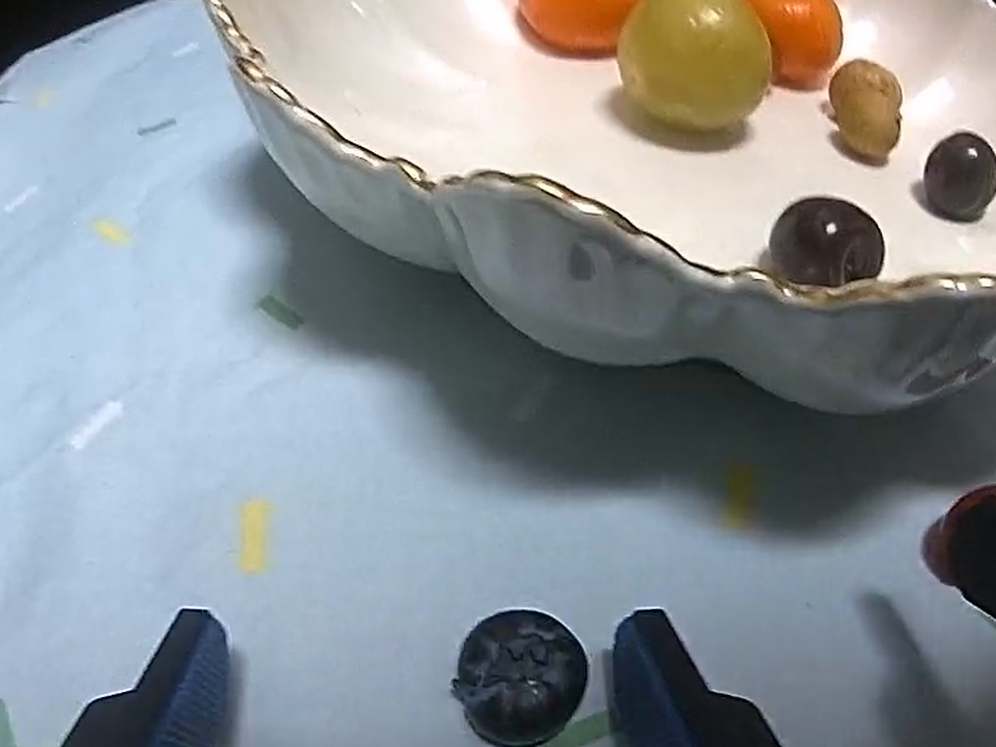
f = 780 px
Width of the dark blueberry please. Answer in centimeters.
2.2 cm
